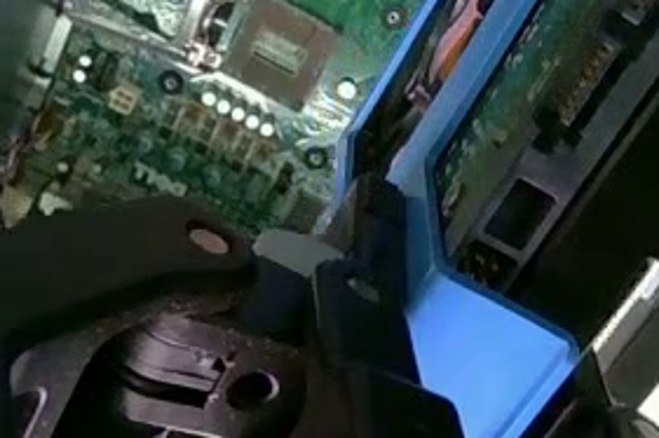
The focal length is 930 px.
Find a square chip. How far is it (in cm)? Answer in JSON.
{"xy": [280, 48], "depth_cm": 41.6}
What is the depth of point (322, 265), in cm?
12.1
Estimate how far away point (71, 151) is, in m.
0.440
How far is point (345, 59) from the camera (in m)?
0.421
